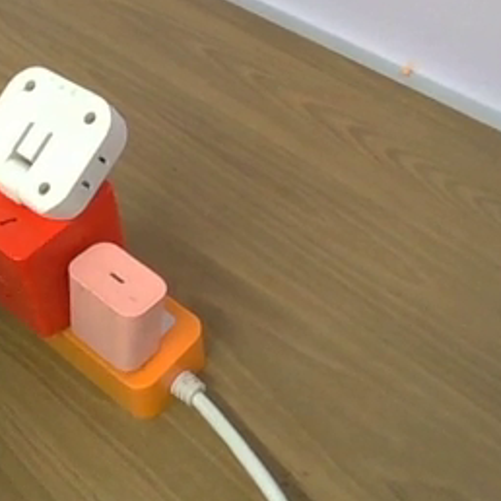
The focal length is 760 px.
The range from the camera to the red block is 32 cm.
The depth of the white plug at pixel (51, 138) is 33 cm.
The breadth of the pink cube is about 5 cm.
The distance of the orange socket strip at pixel (142, 391) from the pink cube at pixel (115, 290) is about 5 cm.
The pink cube is at a depth of 33 cm.
The distance of the red block at pixel (20, 251) from the white plug at pixel (51, 138) is about 5 cm.
